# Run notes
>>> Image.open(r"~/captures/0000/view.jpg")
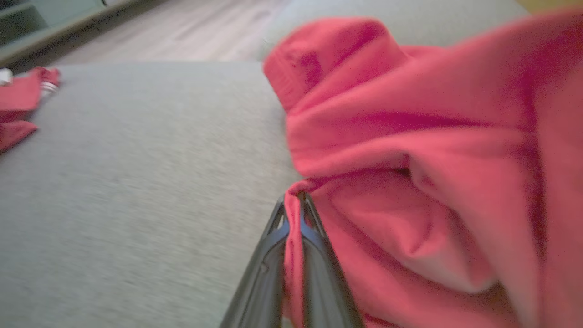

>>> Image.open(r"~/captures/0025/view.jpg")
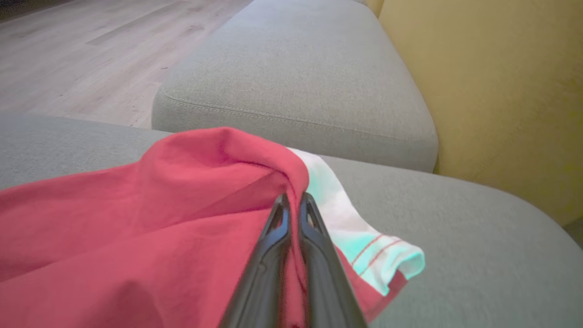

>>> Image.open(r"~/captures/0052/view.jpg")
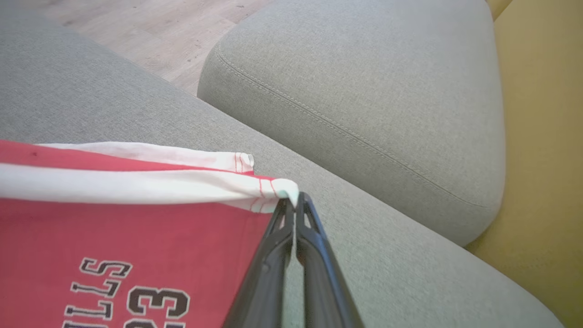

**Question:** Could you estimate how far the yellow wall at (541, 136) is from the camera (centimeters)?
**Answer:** ~36.9 cm.

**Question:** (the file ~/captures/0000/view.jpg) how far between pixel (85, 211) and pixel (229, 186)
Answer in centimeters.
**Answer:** ~9.1 cm.

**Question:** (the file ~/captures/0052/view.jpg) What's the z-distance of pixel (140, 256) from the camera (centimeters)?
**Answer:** ~14.5 cm.

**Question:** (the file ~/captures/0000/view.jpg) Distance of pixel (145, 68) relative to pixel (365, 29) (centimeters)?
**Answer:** ~29.4 cm.

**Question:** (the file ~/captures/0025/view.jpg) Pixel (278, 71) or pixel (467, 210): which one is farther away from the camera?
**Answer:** Pixel (278, 71).

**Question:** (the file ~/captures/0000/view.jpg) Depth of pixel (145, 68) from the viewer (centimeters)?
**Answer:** ~28.6 cm.

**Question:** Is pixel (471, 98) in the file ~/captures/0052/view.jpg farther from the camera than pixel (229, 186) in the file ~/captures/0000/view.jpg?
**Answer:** Yes.

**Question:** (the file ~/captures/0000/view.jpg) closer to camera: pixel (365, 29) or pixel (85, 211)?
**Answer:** Pixel (365, 29).

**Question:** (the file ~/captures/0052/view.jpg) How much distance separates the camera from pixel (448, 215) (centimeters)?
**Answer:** ~34.2 cm.

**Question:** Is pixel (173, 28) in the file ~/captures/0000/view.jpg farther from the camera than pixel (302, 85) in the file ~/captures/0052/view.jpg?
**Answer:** Yes.

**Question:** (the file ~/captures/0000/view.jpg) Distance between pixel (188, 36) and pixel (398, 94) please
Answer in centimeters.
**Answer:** ~177.6 cm.

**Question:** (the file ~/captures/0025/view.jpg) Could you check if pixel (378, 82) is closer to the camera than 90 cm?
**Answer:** Yes.

